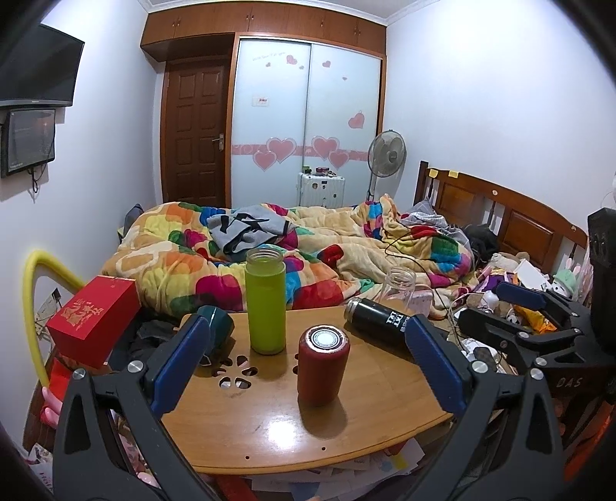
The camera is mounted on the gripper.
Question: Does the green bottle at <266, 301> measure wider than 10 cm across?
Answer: Nope

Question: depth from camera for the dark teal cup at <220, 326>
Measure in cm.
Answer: 36.3 cm

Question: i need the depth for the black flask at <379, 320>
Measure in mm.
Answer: 413 mm

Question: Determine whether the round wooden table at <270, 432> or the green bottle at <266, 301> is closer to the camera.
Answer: The round wooden table

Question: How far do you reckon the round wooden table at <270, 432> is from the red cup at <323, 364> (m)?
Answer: 0.137 m

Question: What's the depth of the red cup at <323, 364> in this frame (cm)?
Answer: 24.3 cm

